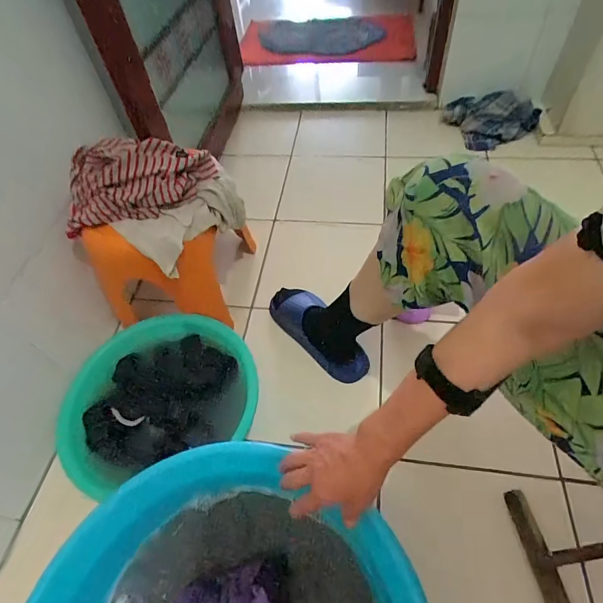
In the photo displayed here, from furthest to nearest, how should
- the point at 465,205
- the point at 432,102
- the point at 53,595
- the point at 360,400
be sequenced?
the point at 432,102 > the point at 360,400 > the point at 53,595 > the point at 465,205

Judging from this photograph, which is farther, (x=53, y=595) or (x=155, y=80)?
(x=155, y=80)

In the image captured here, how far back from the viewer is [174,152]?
26.70 inches

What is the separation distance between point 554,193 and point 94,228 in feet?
4.00

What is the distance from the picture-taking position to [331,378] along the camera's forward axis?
0.79 meters

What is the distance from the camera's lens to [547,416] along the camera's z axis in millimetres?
418

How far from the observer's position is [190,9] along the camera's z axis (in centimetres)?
84.1

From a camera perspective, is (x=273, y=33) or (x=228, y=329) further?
(x=273, y=33)

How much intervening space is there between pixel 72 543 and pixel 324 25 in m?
1.56

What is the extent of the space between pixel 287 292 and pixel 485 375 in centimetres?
58.7

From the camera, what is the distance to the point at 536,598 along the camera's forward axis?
0.55 meters

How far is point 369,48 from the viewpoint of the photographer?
1.23 meters

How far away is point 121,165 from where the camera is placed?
2.132 ft

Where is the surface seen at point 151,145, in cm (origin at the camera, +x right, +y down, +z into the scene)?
(-26.0, -27.1, 67.4)

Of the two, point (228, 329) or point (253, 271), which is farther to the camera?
point (253, 271)

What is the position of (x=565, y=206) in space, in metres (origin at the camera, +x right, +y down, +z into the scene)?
(0.797, -0.286, 1.174)

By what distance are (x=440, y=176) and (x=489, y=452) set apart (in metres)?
0.49

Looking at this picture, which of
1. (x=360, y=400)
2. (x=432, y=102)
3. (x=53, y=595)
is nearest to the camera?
(x=53, y=595)

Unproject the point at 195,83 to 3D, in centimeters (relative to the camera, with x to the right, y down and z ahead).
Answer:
(-27.3, -56.4, 100.8)

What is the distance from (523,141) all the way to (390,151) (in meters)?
0.38

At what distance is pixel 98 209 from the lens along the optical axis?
0.67m

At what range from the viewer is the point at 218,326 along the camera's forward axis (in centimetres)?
74.7

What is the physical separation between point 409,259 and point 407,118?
0.81 meters
